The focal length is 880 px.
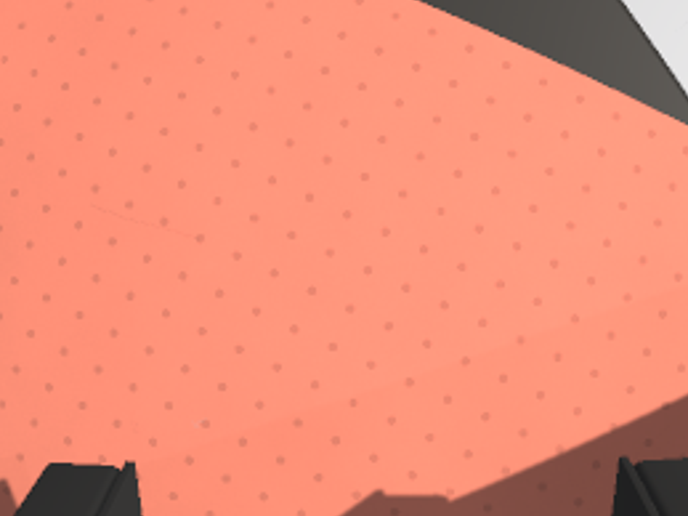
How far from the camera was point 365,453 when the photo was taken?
166 millimetres

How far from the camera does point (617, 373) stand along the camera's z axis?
6.48 inches

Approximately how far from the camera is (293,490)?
16.6cm

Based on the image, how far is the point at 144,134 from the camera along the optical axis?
0.565 feet
